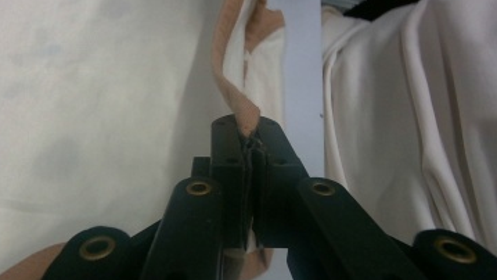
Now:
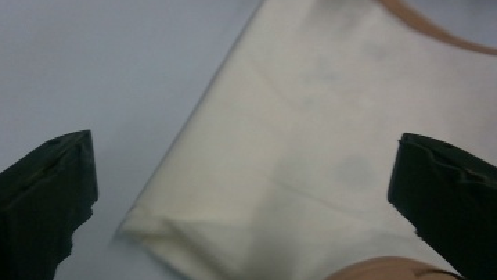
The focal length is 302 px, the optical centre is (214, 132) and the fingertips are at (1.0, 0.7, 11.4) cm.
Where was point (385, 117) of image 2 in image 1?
[107, 84]
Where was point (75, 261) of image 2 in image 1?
out of view
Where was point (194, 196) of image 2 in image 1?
out of view
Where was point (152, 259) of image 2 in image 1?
out of view
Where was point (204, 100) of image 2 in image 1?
out of view
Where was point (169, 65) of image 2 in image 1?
out of view
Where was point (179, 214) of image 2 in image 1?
out of view
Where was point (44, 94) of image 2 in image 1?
out of view
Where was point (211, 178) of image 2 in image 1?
out of view
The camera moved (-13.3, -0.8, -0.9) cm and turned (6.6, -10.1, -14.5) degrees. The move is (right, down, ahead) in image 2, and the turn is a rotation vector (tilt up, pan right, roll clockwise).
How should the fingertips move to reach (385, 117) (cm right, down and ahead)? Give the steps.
Match in image 1: (107, 84)
Lens distortion: small
With the camera's turn undone = (107, 84) rotated by (-6.6, 10.1, 14.5) degrees = (175, 103)
Parallax in x = 175 - 385 = -210 px
Pixels from centre = 175 - 214 = -39 px
Depth = (focal length * move right - pixels from centre * move ahead) / parallax = (302 * (-13.3) - (-39) * (-0.9)) / (-210) = (-4016.6 - 35.1) / (-210) = -4051.7 / (-210) = 19.3 cm
Right of the camera = (x - centre x) * depth / focal length = (385 - 214) * 19.3 / 302 = 10.9 cm
Down from the camera = (y - centre y) * depth / focal length = (117 - 132) * 19.3 / 302 = -1.0 cm
From the fingertips = (right, down, depth) - fingertips = (10.9, -1.0, 19.3) - (1.0, 0.7, 11.4) = (9.9, -1.7, 7.9) cm
Is that point where the fingertips would close? no
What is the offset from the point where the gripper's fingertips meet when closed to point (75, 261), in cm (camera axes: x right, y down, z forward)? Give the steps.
Match in image 1: out of view, so can't triangulate
Estimated depth ~ 13.3 cm
Right of the camera = (x - centre x) * depth / focal length = (75 - 214) * 13.3 / 302 = -6.1 cm
Down from the camera = (y - centre y) * depth / focal length = (261 - 132) * 13.3 / 302 = 5.7 cm
From the fingertips = (right, down, depth) - fingertips = (-6.1, 5.7, 13.3) - (1.0, 0.7, 11.4) = (-7.1, 5.0, 1.9) cm
Is that point where the fingertips would close? no
